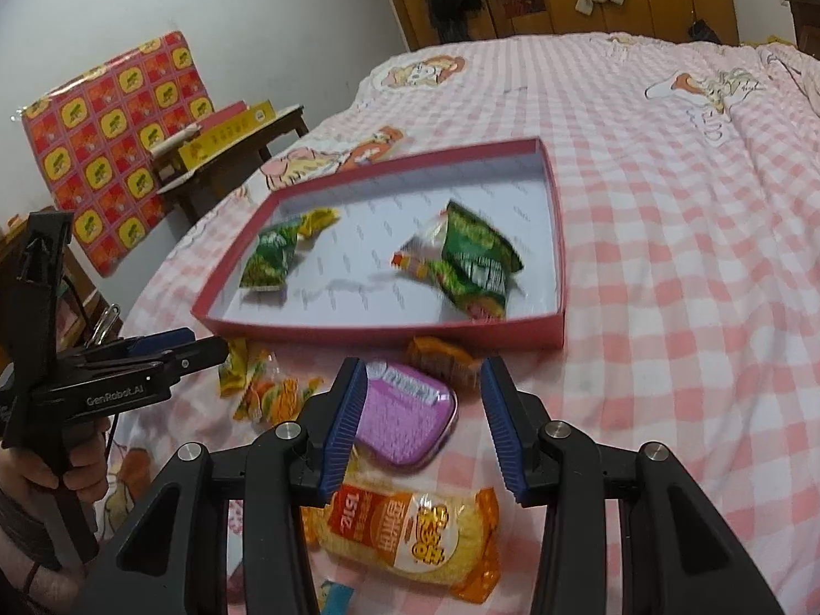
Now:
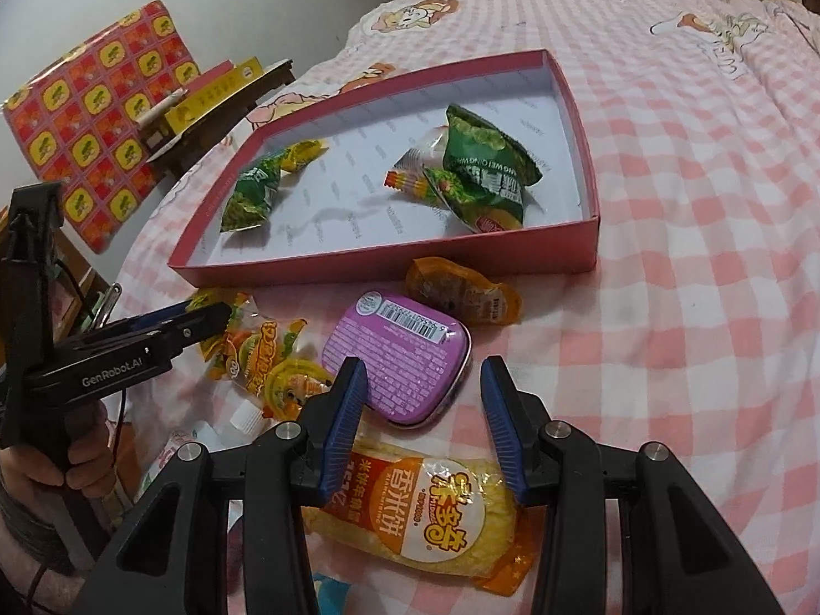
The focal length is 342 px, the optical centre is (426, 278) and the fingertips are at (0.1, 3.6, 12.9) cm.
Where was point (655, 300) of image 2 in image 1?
[611, 375]
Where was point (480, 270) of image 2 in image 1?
[466, 349]
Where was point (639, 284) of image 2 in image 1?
[598, 362]
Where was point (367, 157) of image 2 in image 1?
[375, 232]
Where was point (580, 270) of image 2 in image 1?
[550, 349]
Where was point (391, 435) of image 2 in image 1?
[389, 475]
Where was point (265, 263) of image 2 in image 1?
[285, 328]
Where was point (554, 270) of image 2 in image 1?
[529, 349]
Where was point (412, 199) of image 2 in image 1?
[414, 278]
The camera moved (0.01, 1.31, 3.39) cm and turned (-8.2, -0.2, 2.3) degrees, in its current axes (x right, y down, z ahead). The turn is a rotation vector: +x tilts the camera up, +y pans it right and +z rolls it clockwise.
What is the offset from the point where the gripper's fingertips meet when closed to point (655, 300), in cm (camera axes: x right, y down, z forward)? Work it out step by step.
In image 1: (611, 375)
Lens distortion: too large to triangulate
Estimated depth: about 11.3 cm
Right of the camera: about 9.1 cm
Down from the camera: about 0.9 cm
Offset = (right, down, depth) - fingertips = (9.1, 0.9, 11.3) - (0.1, 3.6, 12.9) = (9.0, -2.7, -1.6) cm
If I closed now, would that point be between the fingertips? no
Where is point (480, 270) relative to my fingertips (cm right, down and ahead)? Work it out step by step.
In image 1: (466, 349)
Lens distortion: small
Corrected for the turn = (466, 349) rotated by (8.2, 0.2, -2.3) degrees = (468, 297)
Shift in y = 297 - 270 = 27 px
Pixels from centre = 297 - 278 = 19 px
Depth = (focal length * move down - pixels from centre * move ahead) / shift = (342 * 1.31 - 19 * 3.39) / 27 = (448.02 - 64.41) / 27 = 383.61 / 27 = 14.2 cm
Right of the camera = (x - centre x) * depth / focal length = (480 - 426) * 14.2 / 342 = 2.2 cm
Down from the camera = (y - centre y) * depth / focal length = (270 - 278) * 14.2 / 342 = -0.3 cm
Offset = (right, down, depth) - fingertips = (2.2, -0.3, 14.2) - (0.1, 3.6, 12.9) = (2.1, -3.9, 1.3) cm
If I closed now, would that point be between the fingertips? no
